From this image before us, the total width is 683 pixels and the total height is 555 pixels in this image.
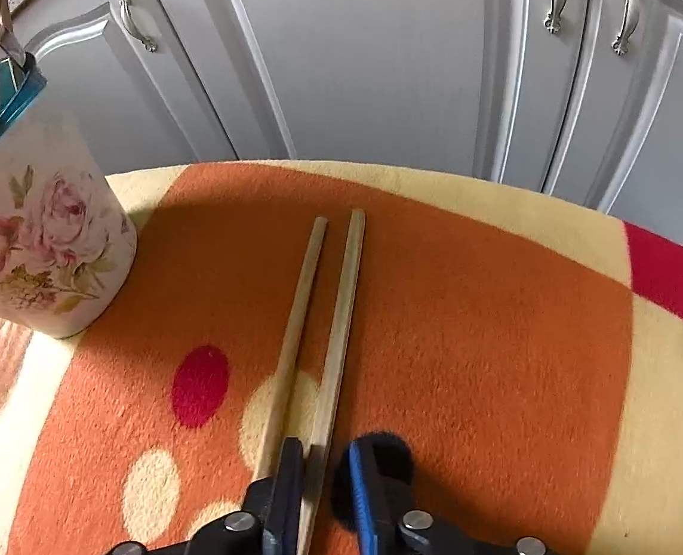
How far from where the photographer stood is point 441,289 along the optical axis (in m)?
0.15

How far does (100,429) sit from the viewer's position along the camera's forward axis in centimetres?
13.4

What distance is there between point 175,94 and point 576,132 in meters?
0.51

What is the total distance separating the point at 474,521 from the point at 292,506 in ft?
0.22

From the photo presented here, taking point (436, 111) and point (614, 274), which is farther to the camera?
point (436, 111)

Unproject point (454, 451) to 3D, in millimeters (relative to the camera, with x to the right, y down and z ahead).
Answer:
(40, 58, 112)

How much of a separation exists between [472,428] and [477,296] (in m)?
0.05

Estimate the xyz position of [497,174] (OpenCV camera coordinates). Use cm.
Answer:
(20.3, -14.3, 44.4)

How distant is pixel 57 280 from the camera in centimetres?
13.6

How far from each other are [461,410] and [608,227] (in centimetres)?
12.5

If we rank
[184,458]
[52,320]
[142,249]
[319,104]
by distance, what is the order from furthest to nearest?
[319,104] → [142,249] → [52,320] → [184,458]

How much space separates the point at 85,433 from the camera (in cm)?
13.4

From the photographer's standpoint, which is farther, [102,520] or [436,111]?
[436,111]

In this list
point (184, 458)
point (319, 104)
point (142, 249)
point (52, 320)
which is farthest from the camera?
point (319, 104)

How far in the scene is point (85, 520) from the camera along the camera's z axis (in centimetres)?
11.0

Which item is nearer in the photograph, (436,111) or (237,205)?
(237,205)

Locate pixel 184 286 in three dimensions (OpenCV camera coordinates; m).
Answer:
(-0.076, 0.002, 0.168)

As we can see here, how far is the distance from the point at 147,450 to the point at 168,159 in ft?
1.84

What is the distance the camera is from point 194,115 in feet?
1.54

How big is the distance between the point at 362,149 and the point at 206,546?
1.579 ft

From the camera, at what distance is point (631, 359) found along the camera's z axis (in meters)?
0.12

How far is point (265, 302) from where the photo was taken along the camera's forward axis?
155mm

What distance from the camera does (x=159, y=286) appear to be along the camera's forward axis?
171 millimetres
